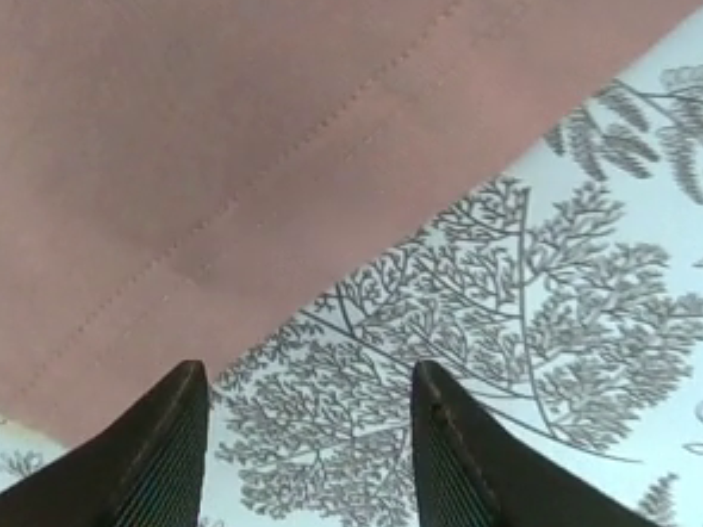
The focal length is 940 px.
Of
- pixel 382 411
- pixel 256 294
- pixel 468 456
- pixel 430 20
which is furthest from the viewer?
pixel 382 411

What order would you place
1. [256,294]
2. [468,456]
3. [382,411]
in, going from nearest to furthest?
1. [468,456]
2. [256,294]
3. [382,411]

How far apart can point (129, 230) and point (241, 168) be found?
0.024 meters

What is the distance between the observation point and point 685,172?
0.157 m

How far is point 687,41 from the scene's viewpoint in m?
0.142

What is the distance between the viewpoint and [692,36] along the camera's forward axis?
141 millimetres

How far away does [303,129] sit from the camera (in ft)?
0.488

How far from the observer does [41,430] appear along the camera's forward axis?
0.632ft

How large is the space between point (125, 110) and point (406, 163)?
46 mm

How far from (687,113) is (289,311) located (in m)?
0.076

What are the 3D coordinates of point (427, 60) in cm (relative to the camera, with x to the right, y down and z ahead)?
(1.1, -3.1, 14.2)

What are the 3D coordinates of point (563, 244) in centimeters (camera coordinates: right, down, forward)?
(3.7, -0.3, 16.6)

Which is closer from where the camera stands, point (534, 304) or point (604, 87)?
point (604, 87)

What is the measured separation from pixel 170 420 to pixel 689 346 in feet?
0.369

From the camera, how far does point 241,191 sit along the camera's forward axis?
15.6 cm

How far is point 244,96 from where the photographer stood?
0.145m

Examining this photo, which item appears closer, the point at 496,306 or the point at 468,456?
the point at 468,456

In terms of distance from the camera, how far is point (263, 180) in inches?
6.09

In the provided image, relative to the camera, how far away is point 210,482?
0.677 ft

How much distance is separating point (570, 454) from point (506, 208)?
70 mm

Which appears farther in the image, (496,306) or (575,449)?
(575,449)

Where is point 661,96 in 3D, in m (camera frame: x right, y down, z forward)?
(0.048, -0.026, 0.148)

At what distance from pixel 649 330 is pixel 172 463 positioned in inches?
4.17
